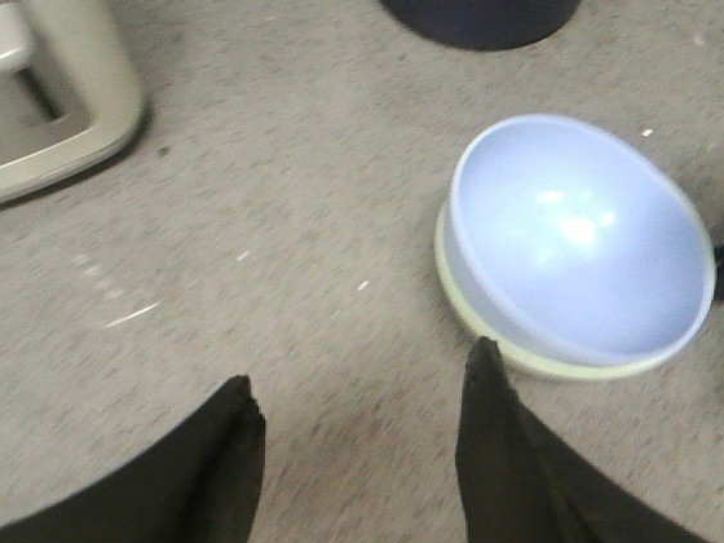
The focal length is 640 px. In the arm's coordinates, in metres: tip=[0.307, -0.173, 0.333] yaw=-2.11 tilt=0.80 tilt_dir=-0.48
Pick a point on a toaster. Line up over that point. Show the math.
Toaster: at (51, 93)
Going straight down, the gripper lands at: (381, 540)
Offset right in the picture ≈ -0.163 m
Offset up in the picture ≈ 0.197 m
Picture right, in the arm's axes = (cos(yaw), sin(yaw)) = (cos(-2.11), sin(-2.11)) = (-0.513, -0.858)
Picture up, in the arm's axes = (-sin(yaw), cos(yaw)) = (0.858, -0.513)
Move = offset right × picture right + offset up × picture up = -0.163 × (-0.513, -0.858) + 0.197 × (0.858, -0.513) = (0.253, 0.039) m
Goal = tip + move = (0.307, -0.173) + (0.253, 0.039) = (0.560, -0.134) m
Length of the move = √(0.253² + 0.039²) = 0.256 m
Lined up already (within 0.02 m)? 0.256 ≥ 0.02, so no
